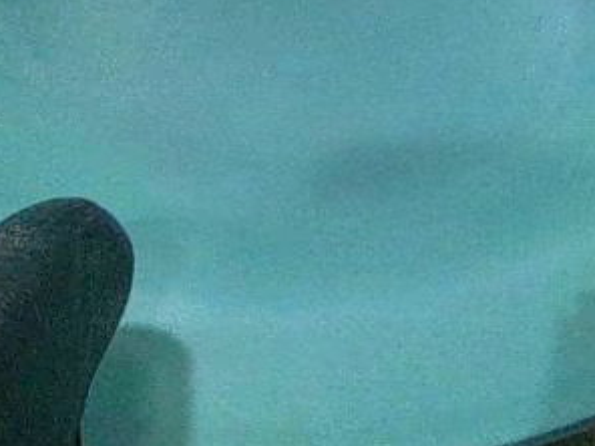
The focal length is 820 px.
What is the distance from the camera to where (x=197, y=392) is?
111 millimetres

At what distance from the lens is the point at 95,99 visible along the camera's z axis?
0.468 feet

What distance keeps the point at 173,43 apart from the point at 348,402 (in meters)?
0.07

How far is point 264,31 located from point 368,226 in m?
0.04

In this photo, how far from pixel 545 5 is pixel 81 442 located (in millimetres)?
97

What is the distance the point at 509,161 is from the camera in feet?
0.40

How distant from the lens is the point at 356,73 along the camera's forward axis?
0.442ft

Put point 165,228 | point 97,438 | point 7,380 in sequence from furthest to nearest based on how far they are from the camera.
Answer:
1. point 165,228
2. point 97,438
3. point 7,380

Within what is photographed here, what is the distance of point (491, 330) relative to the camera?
0.361 feet

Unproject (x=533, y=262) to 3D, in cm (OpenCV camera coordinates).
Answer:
(3.3, 0.5, 11.4)

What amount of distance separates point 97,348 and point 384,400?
0.04 metres

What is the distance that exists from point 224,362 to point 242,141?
38mm

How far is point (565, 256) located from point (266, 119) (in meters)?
0.05

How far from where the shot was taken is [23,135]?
0.14 meters

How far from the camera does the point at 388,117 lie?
0.429ft

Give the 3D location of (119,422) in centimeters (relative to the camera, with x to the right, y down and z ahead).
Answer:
(-2.3, 2.6, 10.8)

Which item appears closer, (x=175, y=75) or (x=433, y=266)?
(x=433, y=266)

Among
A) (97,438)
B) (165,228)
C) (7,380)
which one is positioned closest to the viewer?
(7,380)

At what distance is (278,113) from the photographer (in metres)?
0.14

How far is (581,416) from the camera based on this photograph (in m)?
0.10

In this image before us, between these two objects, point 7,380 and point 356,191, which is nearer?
point 7,380

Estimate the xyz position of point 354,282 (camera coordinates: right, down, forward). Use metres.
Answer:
(0.008, 0.008, 0.119)

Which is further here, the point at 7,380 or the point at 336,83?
the point at 336,83
